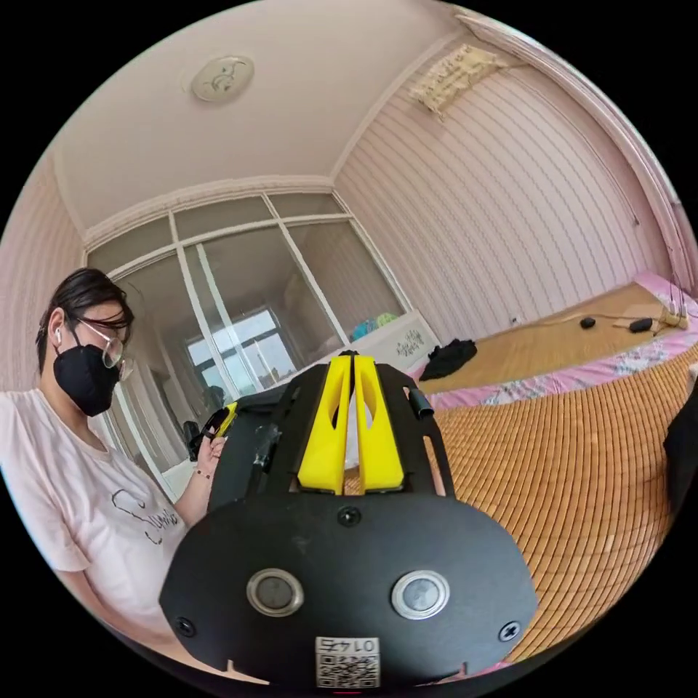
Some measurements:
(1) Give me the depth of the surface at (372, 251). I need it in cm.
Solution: roughly 229.9 cm
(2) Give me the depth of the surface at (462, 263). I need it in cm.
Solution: roughly 166.2 cm
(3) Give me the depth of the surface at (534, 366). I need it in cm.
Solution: roughly 85.5 cm
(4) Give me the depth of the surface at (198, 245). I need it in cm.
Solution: roughly 141.6 cm
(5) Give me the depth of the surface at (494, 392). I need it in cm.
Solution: roughly 91.4 cm
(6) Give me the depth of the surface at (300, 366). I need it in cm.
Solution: roughly 171.6 cm
